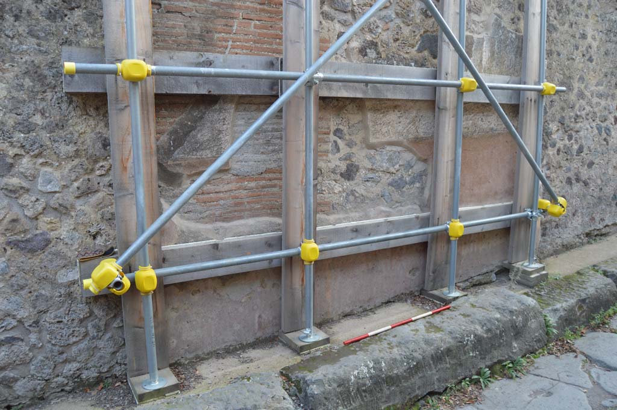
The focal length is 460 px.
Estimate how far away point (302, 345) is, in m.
3.051
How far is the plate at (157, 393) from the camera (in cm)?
261.6
